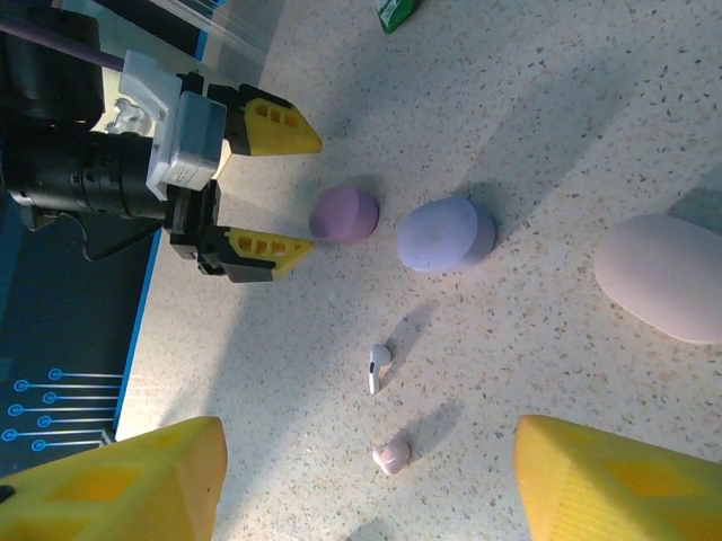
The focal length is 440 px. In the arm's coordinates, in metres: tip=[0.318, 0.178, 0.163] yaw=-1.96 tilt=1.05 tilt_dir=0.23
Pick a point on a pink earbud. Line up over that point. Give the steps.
Pink earbud: at (392, 455)
Spot straight below the gripper: (612, 428)
Offset right in the image ≈ -0.122 m
Offset up in the image ≈ -0.016 m
Image right, in the arm's axes = (cos(yaw), sin(yaw)) = (cos(-1.96), sin(-1.96)) = (-0.379, -0.925)
Image up, in the arm's axes = (-sin(yaw), cos(yaw)) = (0.925, -0.379)
Move = offset right * image right + offset up * image up = -0.122 * (-0.379, -0.925) + (-0.016) * (0.925, -0.379) = (0.031, 0.119) m
Goal = tip + move = (0.318, 0.178) + (0.031, 0.119) = (0.349, 0.297) m
Length of the move = sqrt(0.031^2 + 0.119^2) = 0.123 m
Lined up before moving (within 0.02 m)? 0.123 >= 0.02, so no
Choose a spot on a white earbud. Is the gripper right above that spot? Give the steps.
White earbud: at (377, 366)
Spot straight below the gripper: (612, 428)
Offset right in the image ≈ -0.133 m
Offset up in the image ≈ 0.038 m
Image right, in the arm's axes = (cos(yaw), sin(yaw)) = (cos(-1.96), sin(-1.96)) = (-0.379, -0.925)
Image up, in the arm's axes = (-sin(yaw), cos(yaw)) = (0.925, -0.379)
Move = offset right * image right + offset up * image up = -0.133 * (-0.379, -0.925) + 0.038 * (0.925, -0.379) = (0.086, 0.109) m
Goal = tip + move = (0.318, 0.178) + (0.086, 0.109) = (0.404, 0.287) m
Length of the move = sqrt(0.086^2 + 0.109^2) = 0.139 m
Lined up (within 0.02 m)? 0.139 >= 0.02, so no
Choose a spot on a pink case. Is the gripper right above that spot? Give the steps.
Pink case: at (666, 276)
Spot straight below the gripper: (612, 428)
Offset right in the image ≈ 0.037 m
Offset up in the image ≈ 0.055 m
Image right, in the arm's axes = (cos(yaw), sin(yaw)) = (cos(-1.96), sin(-1.96)) = (-0.379, -0.925)
Image up, in the arm's axes = (-sin(yaw), cos(yaw)) = (0.925, -0.379)
Move = offset right * image right + offset up * image up = 0.037 * (-0.379, -0.925) + 0.055 * (0.925, -0.379) = (0.037, -0.055) m
Goal = tip + move = (0.318, 0.178) + (0.037, -0.055) = (0.355, 0.123) m
Length of the move = sqrt(0.037^2 + (-0.055)^2) = 0.066 m
Lined up (within 0.02 m)? 0.066 >= 0.02, so no
